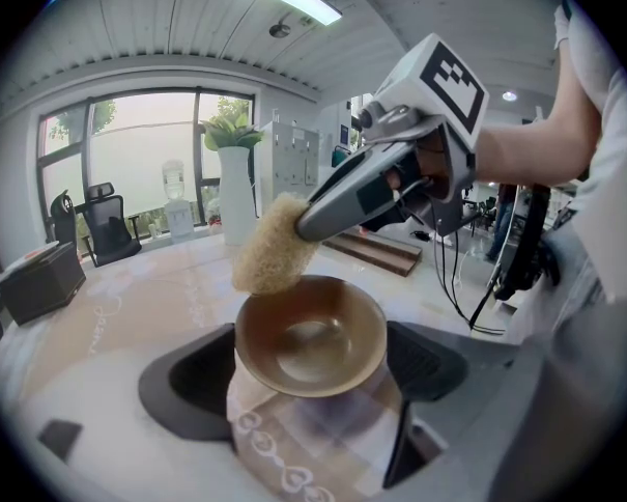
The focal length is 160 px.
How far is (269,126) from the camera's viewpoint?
177.6 centimetres

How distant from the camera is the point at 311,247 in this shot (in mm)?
143

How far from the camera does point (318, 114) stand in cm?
258.1

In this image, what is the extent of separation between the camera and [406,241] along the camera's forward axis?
2027mm

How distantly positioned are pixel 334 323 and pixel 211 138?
42.0cm

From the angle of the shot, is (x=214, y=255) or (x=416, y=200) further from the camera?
(x=214, y=255)

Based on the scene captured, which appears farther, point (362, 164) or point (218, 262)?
point (218, 262)

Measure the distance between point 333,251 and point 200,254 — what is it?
6.665ft

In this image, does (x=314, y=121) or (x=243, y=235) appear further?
(x=314, y=121)

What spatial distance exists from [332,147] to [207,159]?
7.711 ft

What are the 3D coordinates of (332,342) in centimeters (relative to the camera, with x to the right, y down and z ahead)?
(1.7, 8.7, 13.5)

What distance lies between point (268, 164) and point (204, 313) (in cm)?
231.2

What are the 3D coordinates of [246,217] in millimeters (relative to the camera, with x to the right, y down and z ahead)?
(-167, -83, 364)

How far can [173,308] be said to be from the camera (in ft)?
0.53

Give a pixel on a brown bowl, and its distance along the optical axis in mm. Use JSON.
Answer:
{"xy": [311, 336], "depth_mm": 142}

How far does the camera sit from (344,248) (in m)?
2.20

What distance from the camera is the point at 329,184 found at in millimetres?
150

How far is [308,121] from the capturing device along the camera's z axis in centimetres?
250.6
